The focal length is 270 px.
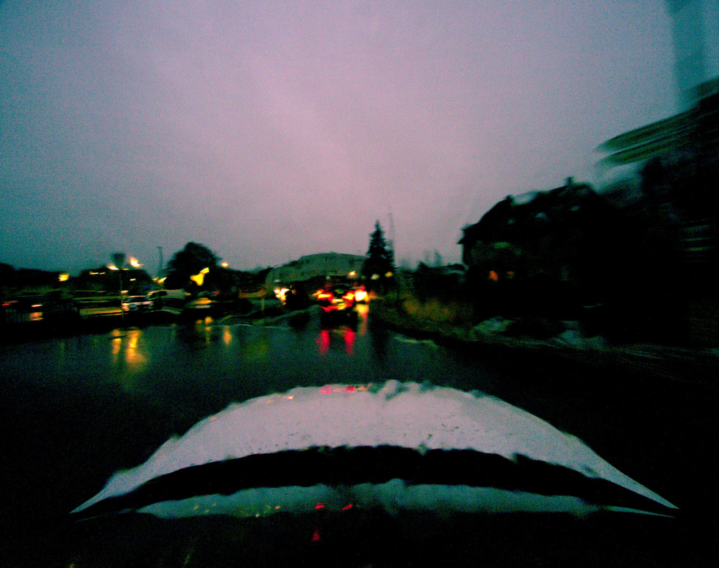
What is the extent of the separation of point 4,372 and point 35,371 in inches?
17.8

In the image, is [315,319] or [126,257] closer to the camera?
[315,319]

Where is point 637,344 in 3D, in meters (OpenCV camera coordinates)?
(5.36, 1.21, 5.29)

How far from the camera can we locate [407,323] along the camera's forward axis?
9.59 metres

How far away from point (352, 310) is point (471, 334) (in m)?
7.26

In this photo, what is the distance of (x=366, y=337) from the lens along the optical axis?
7940 millimetres

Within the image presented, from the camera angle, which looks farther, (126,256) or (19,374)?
(126,256)

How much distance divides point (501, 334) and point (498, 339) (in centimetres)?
66

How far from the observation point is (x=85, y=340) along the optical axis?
521 inches

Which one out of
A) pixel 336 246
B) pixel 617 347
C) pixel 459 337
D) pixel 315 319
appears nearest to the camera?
pixel 617 347

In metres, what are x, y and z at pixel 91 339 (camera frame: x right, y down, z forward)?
(-13.57, 2.78, 13.38)

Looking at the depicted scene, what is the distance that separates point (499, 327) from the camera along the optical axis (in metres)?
7.67

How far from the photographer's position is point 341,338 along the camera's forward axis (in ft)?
43.4

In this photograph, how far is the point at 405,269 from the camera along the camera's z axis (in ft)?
93.4

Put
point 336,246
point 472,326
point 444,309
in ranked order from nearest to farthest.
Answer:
point 472,326
point 444,309
point 336,246

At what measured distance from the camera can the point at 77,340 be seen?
42.9 ft

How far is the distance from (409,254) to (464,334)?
22026mm

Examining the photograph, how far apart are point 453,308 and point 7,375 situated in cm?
1090

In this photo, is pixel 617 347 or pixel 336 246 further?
pixel 336 246

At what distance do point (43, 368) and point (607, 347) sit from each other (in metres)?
11.4

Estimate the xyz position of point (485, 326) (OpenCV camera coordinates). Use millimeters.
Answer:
(3624, 1295, 8044)

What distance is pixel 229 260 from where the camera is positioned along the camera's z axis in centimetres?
1307

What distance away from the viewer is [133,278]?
40368mm
